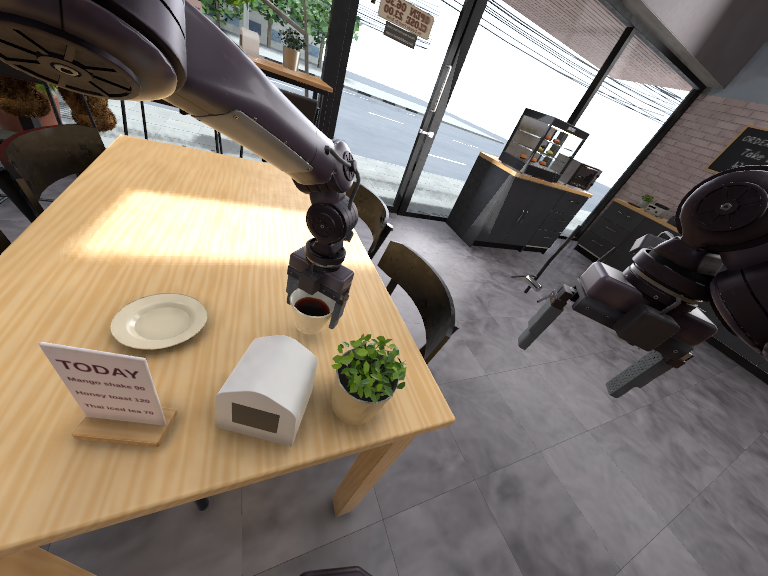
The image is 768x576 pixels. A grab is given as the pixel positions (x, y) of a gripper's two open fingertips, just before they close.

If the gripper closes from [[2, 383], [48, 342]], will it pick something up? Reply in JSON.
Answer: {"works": false, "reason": "misses"}

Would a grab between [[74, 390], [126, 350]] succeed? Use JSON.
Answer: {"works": true}

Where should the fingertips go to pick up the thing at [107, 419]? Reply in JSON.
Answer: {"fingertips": [[49, 382], [89, 347]]}

